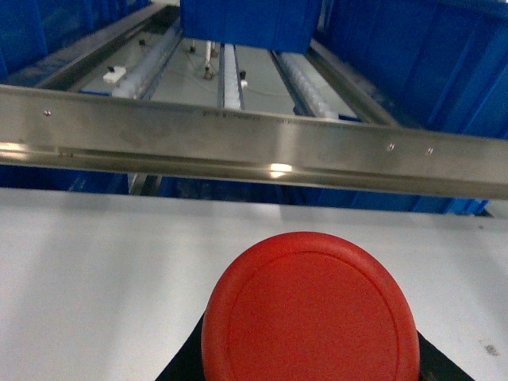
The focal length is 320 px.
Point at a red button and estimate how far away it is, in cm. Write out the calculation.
Pixel: (309, 313)
Edges: (207, 306), (409, 306)
Apparent span = 409 - 207 = 202 px
Physical span ≈ 4.2 cm
Depth = focal length · physical span / apparent span = 320 · 4.2 / 202 = 6.7 cm
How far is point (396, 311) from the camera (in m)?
0.066
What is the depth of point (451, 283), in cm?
47.0
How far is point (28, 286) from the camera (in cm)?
37.0
